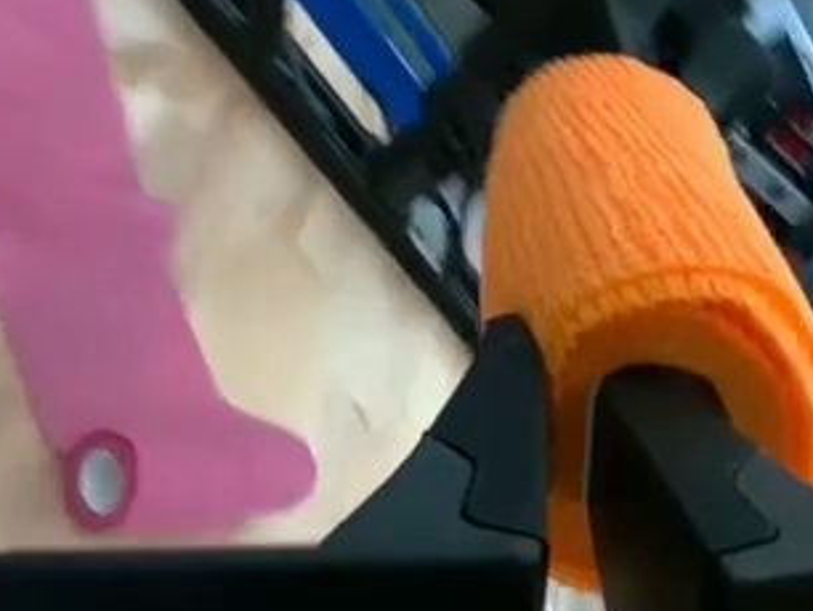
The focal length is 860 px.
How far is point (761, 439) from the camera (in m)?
0.094
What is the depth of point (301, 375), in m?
0.464
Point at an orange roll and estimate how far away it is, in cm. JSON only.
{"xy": [633, 264], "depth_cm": 9.4}
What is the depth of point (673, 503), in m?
0.066
